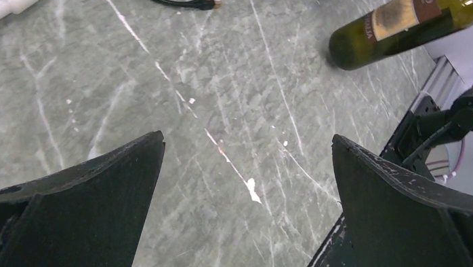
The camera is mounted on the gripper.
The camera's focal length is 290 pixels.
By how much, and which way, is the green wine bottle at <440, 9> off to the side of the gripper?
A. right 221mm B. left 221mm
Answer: A
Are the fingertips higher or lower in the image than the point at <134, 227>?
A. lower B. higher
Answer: B
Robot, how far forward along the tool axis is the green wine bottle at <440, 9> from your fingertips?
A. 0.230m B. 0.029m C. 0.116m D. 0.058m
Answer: A
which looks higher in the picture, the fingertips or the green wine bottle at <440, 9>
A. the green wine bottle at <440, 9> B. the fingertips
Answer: A
